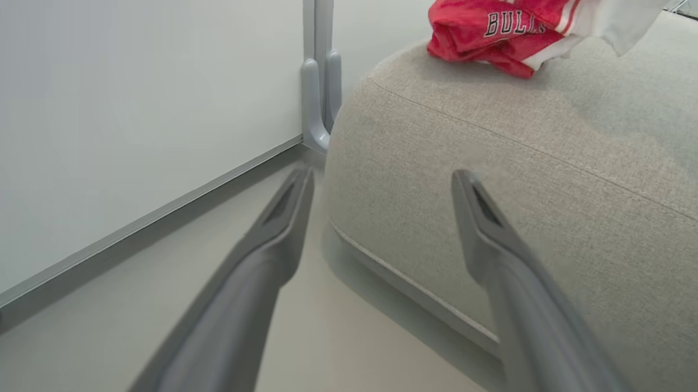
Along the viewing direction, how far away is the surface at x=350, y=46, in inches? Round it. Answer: 29 in
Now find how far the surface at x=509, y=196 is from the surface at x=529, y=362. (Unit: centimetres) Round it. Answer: 27 cm
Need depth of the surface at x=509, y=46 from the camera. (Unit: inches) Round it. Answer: 12 in
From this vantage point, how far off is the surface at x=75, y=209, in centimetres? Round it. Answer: 45 cm
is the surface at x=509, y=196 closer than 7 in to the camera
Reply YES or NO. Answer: NO
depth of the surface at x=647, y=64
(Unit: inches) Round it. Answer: 15 in
